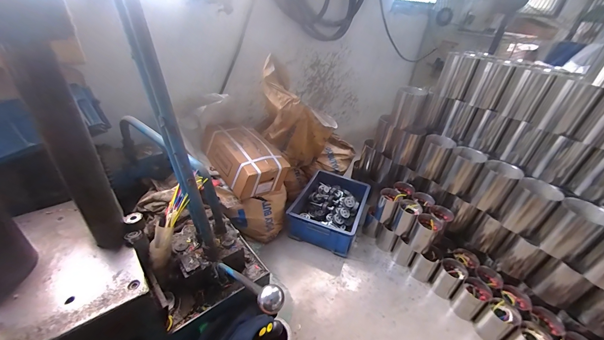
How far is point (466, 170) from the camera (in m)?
1.02
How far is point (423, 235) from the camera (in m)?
1.00
